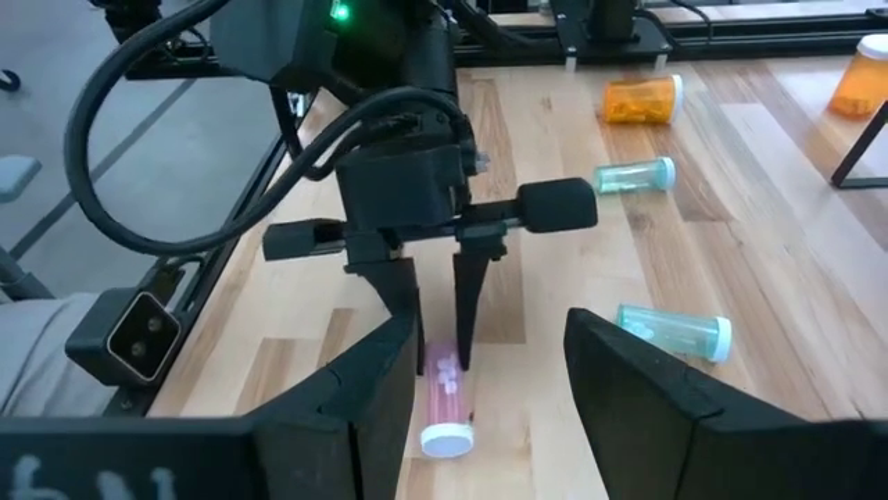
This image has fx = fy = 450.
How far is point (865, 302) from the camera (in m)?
0.294
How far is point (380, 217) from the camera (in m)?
0.210
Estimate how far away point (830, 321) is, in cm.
28.6
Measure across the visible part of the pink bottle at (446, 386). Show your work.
Real size ≈ 6.9 cm
Opposite edges: (446, 342), (446, 457)
Size in the image = 457 − 342 = 115 px
